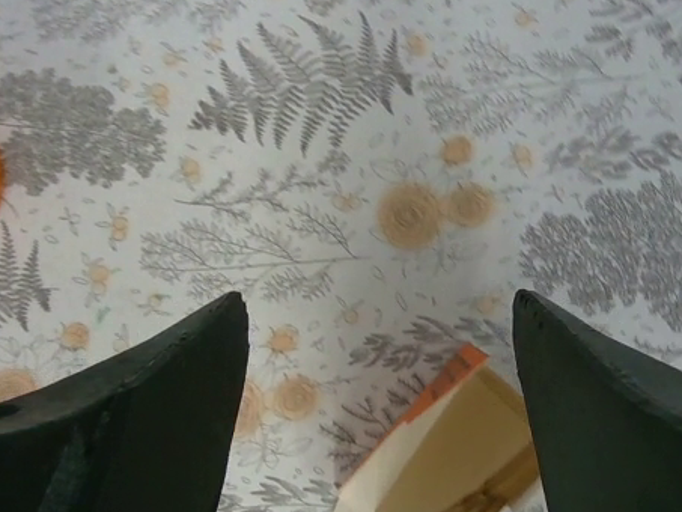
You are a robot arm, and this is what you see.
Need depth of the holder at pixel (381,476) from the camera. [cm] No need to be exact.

39

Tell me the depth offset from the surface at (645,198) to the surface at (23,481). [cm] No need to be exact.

-33

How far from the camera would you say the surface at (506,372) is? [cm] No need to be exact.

39

